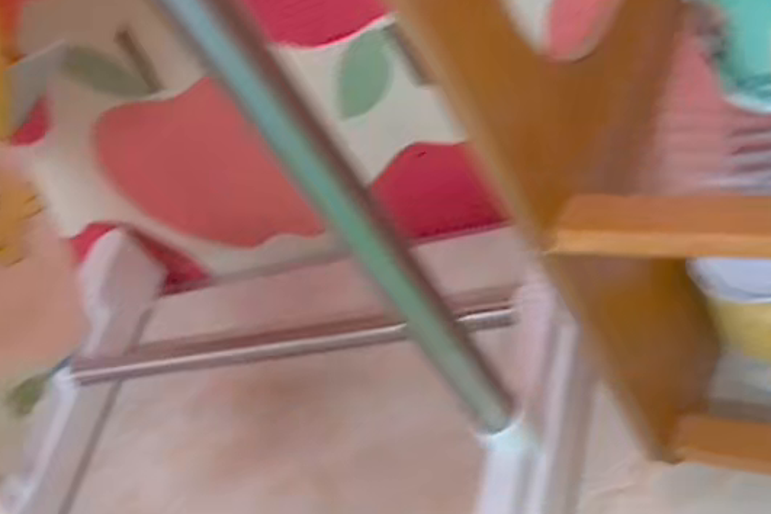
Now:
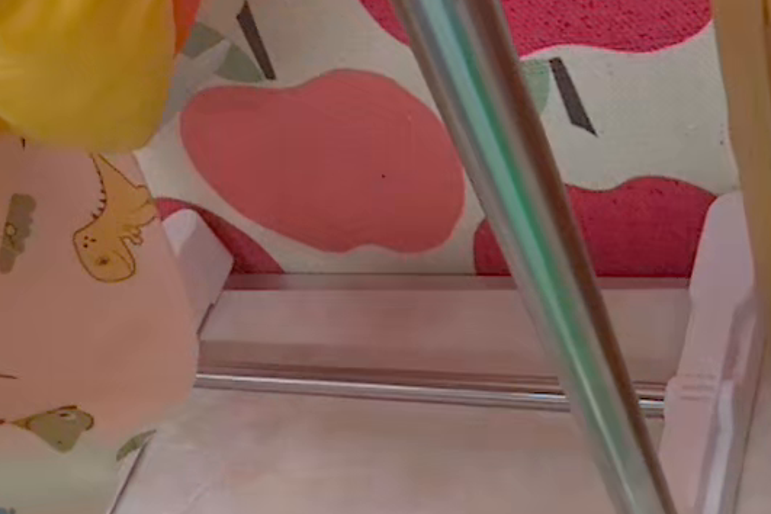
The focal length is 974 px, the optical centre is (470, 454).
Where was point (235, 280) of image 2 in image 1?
[168, 288]
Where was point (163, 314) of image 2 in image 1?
[56, 289]
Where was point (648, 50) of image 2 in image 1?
hidden
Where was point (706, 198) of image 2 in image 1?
hidden
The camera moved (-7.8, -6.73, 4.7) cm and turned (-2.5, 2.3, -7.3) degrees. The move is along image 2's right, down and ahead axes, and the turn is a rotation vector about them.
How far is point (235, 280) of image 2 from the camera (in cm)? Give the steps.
Same point in image 1: (168, 288)
Lens distortion: small, but non-square pixels can throw off triangulation
Depth by eye ~ 69.0 cm
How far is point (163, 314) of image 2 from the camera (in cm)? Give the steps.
Same point in image 1: (56, 289)
Lens distortion: small, but non-square pixels can throw off triangulation
Depth by eye ~ 40.8 cm
